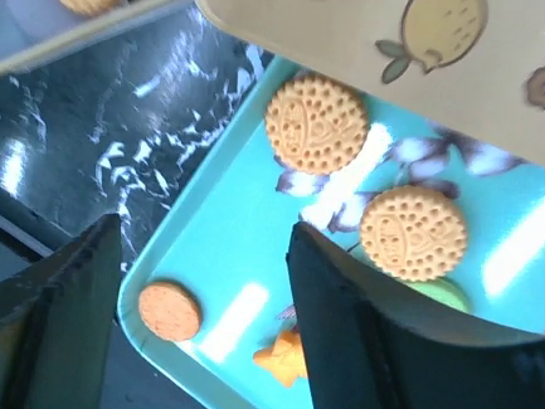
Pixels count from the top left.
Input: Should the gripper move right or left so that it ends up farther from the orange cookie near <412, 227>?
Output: left
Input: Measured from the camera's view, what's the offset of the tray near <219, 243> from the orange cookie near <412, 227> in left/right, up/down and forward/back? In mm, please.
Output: left 88, down 17 and forward 59
